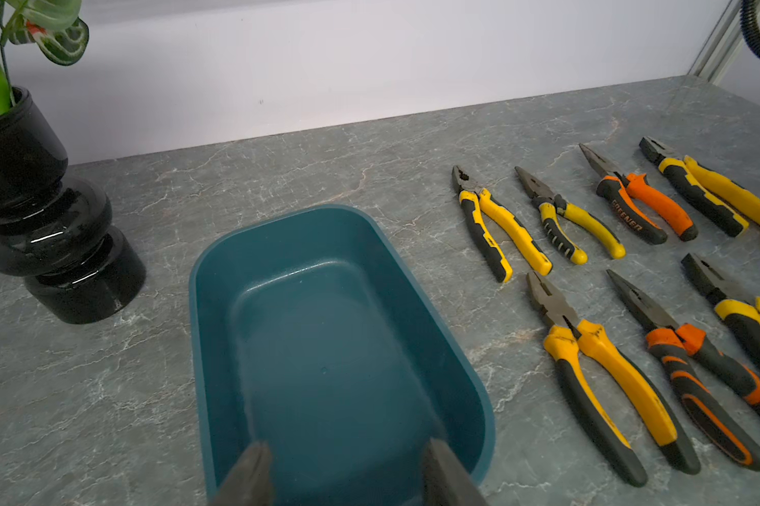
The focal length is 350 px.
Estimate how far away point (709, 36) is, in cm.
57.6
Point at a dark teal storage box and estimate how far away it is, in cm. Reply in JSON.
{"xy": [332, 367], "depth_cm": 29.0}
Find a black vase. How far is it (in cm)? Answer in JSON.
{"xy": [46, 235], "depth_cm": 28.3}
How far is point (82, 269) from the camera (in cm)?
31.7
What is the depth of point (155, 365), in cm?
30.9
